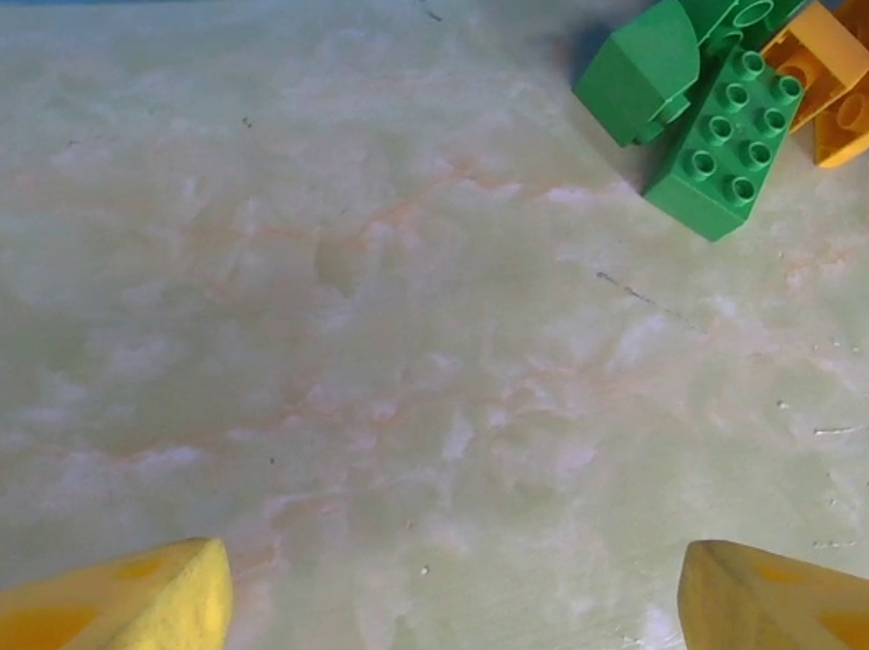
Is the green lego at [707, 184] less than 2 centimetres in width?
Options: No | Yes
No
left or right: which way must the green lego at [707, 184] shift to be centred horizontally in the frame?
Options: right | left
left
